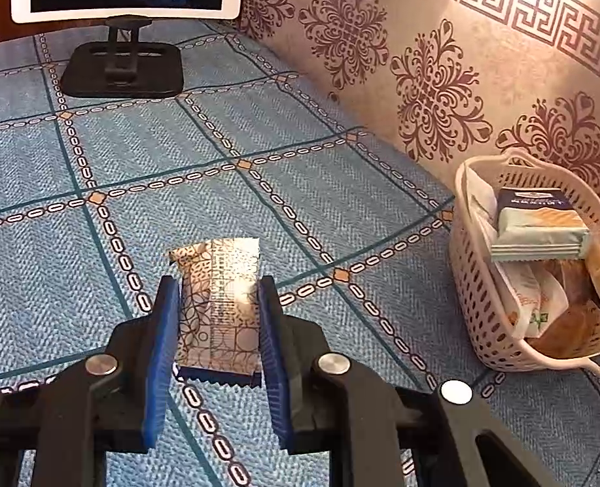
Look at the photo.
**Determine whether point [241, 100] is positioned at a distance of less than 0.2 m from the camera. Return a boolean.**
False

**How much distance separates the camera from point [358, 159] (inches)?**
Approximately 14.9 in

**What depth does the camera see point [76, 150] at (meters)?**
Approximately 0.290 m

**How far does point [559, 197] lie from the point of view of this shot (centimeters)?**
Approximately 24.2 cm

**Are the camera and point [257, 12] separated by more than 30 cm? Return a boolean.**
True

